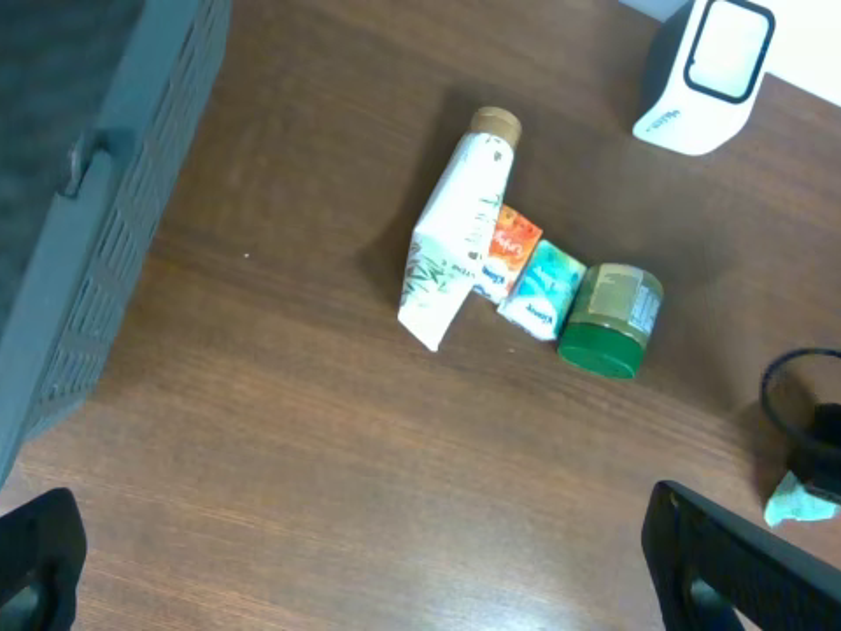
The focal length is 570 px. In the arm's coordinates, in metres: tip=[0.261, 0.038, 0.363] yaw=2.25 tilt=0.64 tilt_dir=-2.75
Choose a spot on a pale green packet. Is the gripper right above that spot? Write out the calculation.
Pale green packet: pixel (535, 307)
Spot straight below the gripper: (269, 428)
Gap right in the picture ≈ 0.219 m
Gap up in the picture ≈ 0.103 m
Picture right, in the arm's axes = (cos(yaw), sin(yaw)) = (cos(2.25), sin(2.25)) = (-0.628, 0.778)
Picture up, in the arm's axes = (-sin(yaw), cos(yaw)) = (-0.778, -0.628)
Move = gap right * picture right + gap up * picture up = 0.219 * (-0.628, 0.778) + 0.103 * (-0.778, -0.628) = (-0.218, 0.106) m
Target = tip + move = (0.261, 0.038) + (-0.218, 0.106) = (0.043, 0.144) m
Length of the move = sqrt((-0.218)^2 + 0.106^2) = 0.242 m
Lined up (within 0.02 m)? 0.242 >= 0.02, so no
